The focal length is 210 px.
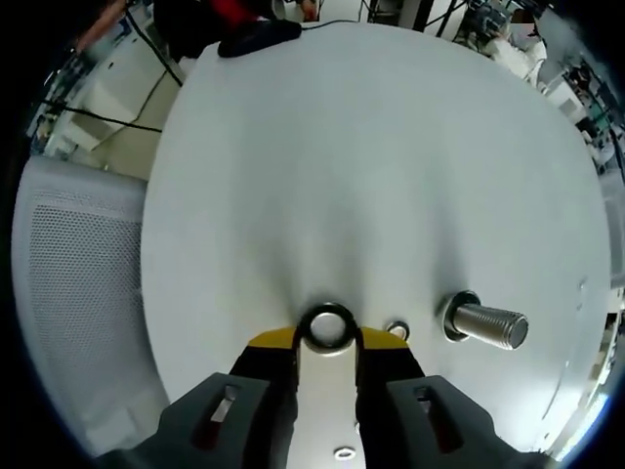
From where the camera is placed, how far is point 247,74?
158 mm

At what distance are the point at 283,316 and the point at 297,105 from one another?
16.4cm

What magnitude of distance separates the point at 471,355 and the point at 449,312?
6.2cm

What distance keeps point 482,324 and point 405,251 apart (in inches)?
2.76

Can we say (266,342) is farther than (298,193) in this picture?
No

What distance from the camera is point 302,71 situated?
0.508ft

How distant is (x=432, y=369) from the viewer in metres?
0.116

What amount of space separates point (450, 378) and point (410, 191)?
15.4cm

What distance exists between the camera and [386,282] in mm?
127

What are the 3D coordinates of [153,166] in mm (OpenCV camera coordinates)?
(-164, -73, 146)

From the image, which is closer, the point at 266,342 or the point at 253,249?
the point at 266,342

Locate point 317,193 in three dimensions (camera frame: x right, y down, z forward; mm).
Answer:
(-1, -31, 136)

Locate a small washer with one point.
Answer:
[397,331]

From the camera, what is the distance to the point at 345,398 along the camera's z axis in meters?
0.116

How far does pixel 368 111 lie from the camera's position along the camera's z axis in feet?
0.476

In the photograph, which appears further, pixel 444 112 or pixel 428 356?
pixel 444 112

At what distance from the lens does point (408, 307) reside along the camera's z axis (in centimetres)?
12.4

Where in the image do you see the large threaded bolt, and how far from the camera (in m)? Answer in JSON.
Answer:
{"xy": [485, 325], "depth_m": 0.076}

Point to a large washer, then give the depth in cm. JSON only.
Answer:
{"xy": [329, 325], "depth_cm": 12.2}

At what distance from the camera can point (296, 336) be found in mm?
94
